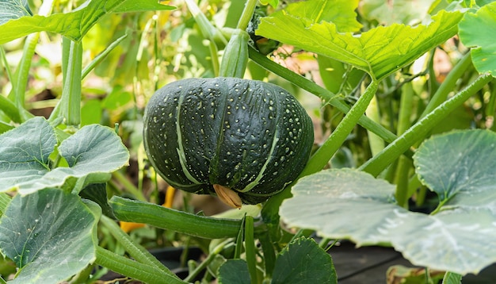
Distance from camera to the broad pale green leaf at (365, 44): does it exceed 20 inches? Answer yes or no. Yes.
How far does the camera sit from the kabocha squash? 31.4 inches.
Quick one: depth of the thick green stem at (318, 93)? 35.7 inches.
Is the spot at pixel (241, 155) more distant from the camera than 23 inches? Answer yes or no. Yes.
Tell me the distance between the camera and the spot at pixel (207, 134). 31.6 inches.
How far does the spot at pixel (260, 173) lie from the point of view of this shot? 32.1 inches.
